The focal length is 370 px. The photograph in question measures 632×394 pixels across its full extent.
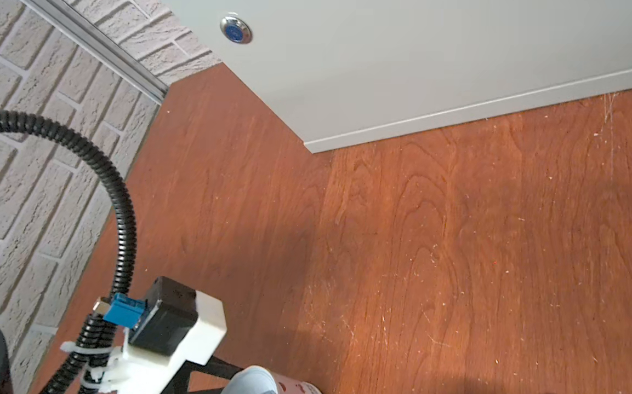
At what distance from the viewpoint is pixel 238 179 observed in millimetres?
548

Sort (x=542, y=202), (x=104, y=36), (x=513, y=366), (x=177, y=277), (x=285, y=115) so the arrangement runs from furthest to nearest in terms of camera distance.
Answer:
(x=104, y=36), (x=177, y=277), (x=285, y=115), (x=542, y=202), (x=513, y=366)

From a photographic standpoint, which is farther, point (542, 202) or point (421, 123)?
point (421, 123)

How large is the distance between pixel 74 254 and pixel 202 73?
42.2 centimetres

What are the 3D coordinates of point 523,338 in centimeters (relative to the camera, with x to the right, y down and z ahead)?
(14.8, 9.5, 24.8)

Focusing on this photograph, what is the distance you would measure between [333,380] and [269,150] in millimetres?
313

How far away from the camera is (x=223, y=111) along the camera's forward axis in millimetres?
671

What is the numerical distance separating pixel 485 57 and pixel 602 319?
200mm

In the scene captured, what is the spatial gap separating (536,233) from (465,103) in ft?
0.429

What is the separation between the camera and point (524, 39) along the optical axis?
0.267 meters

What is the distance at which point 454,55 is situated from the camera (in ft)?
0.972

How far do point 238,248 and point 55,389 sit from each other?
0.896 ft

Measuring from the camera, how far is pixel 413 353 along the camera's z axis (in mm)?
292

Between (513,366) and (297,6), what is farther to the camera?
(297,6)

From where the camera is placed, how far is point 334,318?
35.1 cm

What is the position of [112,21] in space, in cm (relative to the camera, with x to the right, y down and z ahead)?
(-39.9, -32.8, 78.9)

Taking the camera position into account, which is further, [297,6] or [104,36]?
[104,36]

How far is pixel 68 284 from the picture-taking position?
2.502 feet

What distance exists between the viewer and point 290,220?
1.463 ft

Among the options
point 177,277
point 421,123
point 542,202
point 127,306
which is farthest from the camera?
point 177,277

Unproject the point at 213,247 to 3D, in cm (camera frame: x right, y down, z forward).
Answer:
(-13.5, 6.4, 51.3)

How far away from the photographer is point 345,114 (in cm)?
39.6

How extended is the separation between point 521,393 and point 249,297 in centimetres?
29.1
